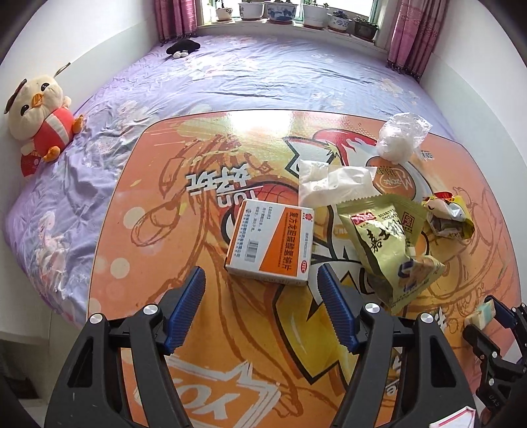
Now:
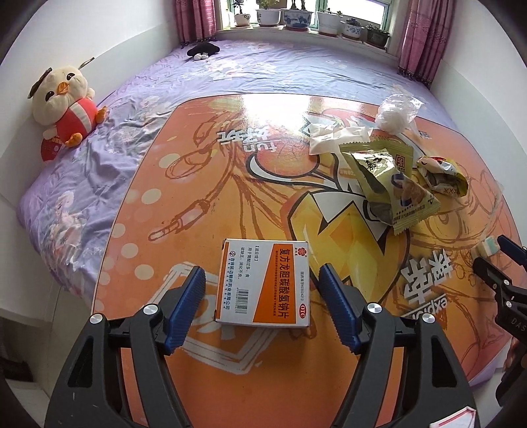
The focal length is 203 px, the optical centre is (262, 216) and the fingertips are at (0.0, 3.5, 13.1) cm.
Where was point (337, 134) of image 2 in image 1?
[332, 179]
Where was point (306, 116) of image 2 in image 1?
[294, 145]
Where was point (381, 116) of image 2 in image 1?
[384, 142]
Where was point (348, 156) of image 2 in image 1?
[347, 222]
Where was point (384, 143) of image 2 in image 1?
[391, 197]
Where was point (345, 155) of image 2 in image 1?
[344, 219]
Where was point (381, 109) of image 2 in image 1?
[384, 132]
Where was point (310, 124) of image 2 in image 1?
[299, 157]
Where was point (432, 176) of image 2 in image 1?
[438, 220]
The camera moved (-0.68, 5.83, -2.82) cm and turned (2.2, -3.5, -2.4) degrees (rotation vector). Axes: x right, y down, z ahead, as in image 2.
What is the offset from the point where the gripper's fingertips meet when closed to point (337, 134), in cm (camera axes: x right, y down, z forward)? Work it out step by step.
In image 1: (332, 179)
Lens distortion: too large to triangulate
Depth by eye ≈ 17.1 cm
Right of the camera ≈ 7.0 cm
Down from the camera ≈ -7.8 cm
From the fingertips = (right, down, depth) - fingertips = (7.0, -7.8, 17.1) - (0.0, 3.5, 13.1) = (7.0, -11.3, 4.0) cm
Between the fingers? no
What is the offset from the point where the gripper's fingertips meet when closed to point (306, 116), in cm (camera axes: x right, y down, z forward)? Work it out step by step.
In image 1: (294, 145)
Lens distortion: too large to triangulate
Depth by eye ≈ 21.7 cm
Right of the camera ≈ 5.2 cm
Down from the camera ≈ -11.9 cm
From the fingertips = (right, down, depth) - fingertips = (5.2, -11.9, 21.7) - (0.0, 3.5, 13.1) = (5.2, -15.4, 8.6) cm
Between the fingers? no
